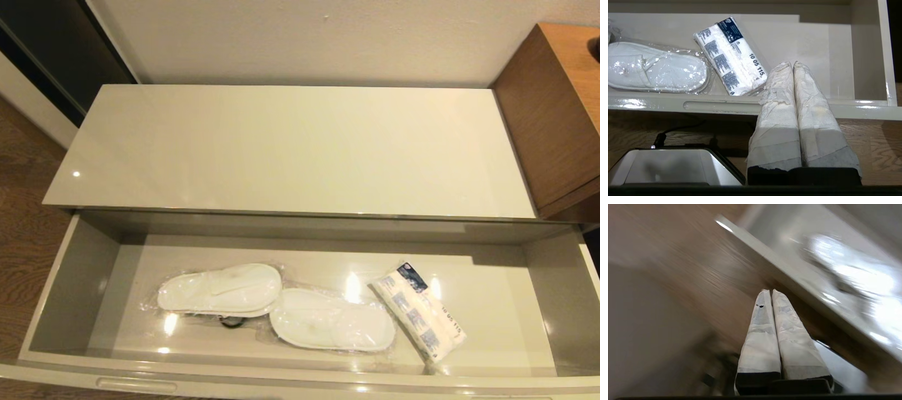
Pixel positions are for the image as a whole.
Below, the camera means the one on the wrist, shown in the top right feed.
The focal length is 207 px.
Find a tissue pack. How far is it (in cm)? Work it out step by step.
Pixel: (731, 55)
Endpoints: (715, 69), (749, 47)
Apparent span = sqrt((749 - 715)^2 + (69 - 47)^2) = 40 px
Physical span ≈ 9.5 cm
Distance from the camera = focal length * physical span / apparent span = 207 * 9.5 / 40 = 49.2 cm
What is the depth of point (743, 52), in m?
0.485
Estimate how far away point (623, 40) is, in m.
0.532
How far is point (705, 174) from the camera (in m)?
0.578
